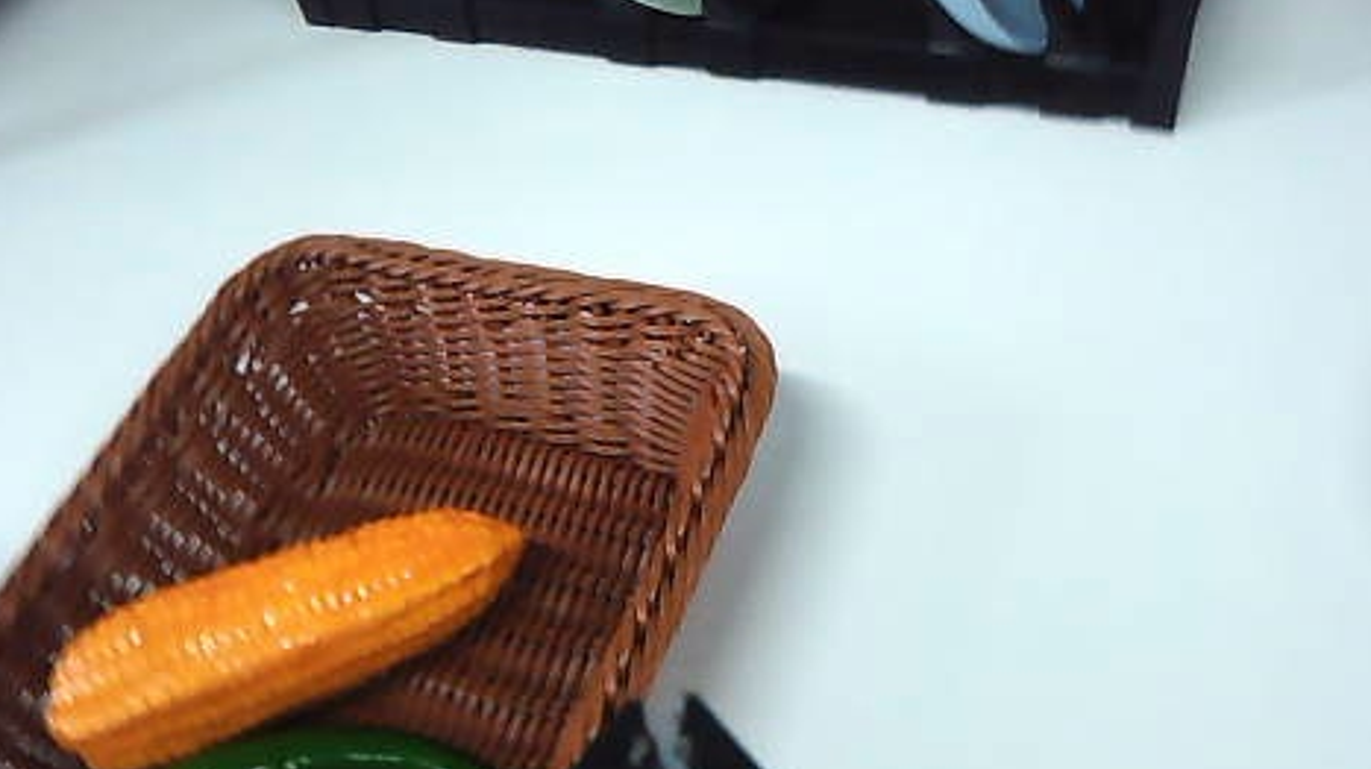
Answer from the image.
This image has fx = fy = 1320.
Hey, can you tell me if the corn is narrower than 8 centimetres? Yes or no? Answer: Yes
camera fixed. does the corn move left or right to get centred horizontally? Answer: Right
